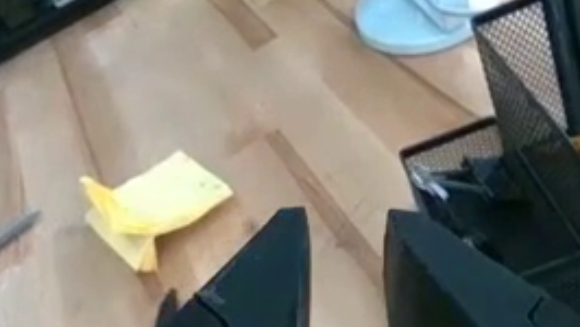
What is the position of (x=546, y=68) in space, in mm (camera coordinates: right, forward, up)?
(117, 322, 44)

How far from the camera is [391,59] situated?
0.48 meters

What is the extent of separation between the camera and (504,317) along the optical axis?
0.239 feet

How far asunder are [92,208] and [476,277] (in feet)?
1.35

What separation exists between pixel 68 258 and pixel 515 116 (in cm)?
28.7

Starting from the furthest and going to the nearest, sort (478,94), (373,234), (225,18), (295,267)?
(225,18) > (478,94) > (373,234) > (295,267)

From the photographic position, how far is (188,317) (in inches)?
2.84

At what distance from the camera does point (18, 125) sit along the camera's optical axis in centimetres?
58.7

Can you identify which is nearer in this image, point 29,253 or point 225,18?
point 29,253

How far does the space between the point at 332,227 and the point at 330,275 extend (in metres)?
0.03

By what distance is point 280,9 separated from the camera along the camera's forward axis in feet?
1.87

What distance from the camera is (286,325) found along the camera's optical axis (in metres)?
0.07

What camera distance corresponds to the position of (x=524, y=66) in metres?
0.33

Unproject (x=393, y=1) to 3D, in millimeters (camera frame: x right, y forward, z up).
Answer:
(74, 503, 117)

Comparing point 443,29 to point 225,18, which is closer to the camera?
point 443,29

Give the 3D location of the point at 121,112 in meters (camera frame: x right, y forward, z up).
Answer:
(-0.130, 0.548, 0.040)

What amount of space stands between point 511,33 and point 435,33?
0.496 feet

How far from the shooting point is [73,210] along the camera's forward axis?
48.4cm

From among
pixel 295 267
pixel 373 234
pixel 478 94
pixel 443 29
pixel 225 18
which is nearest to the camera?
pixel 295 267

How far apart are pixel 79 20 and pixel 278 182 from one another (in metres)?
0.35

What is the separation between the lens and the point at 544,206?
0.34 metres

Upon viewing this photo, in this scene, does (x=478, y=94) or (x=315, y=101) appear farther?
(x=315, y=101)

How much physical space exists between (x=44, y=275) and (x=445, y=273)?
1.336ft
